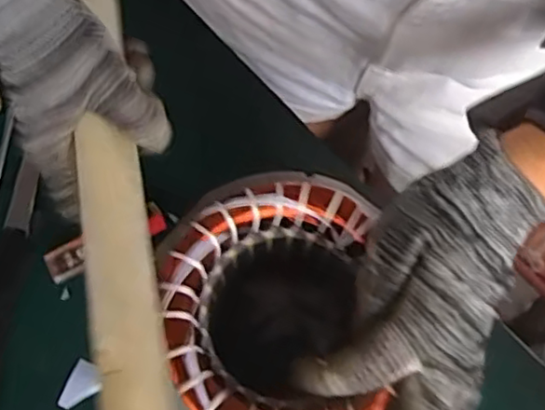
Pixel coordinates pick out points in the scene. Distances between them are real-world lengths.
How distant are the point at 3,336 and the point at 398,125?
334mm

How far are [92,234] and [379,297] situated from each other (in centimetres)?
13.5

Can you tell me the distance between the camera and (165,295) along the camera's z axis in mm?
299

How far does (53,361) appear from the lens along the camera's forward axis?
0.43 m

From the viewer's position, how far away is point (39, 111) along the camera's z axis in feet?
1.01

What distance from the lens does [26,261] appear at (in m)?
0.44

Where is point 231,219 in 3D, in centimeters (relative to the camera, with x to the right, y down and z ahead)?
(-2.1, 0.7, 31.3)

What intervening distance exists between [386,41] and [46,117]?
0.714 feet

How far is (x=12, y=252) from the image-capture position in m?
0.45

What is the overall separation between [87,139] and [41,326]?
18.1 centimetres

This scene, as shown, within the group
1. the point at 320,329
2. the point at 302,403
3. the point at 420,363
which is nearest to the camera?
the point at 420,363

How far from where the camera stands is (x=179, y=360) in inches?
11.43

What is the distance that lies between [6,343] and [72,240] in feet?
0.26

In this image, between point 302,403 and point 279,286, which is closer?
point 302,403

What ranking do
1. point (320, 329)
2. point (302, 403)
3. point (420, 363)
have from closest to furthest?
point (420, 363) < point (302, 403) < point (320, 329)

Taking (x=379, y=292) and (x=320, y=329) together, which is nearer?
(x=379, y=292)

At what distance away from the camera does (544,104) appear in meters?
0.30

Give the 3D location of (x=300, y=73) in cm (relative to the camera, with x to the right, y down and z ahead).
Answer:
(2.3, -11.2, 53.6)

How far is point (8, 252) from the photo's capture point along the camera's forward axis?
44.6 cm

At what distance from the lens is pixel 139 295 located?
291mm

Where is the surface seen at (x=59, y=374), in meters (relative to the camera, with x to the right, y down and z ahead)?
(-0.143, 0.112, 0.426)

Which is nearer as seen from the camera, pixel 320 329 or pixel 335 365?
pixel 335 365

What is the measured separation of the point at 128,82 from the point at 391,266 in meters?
0.15
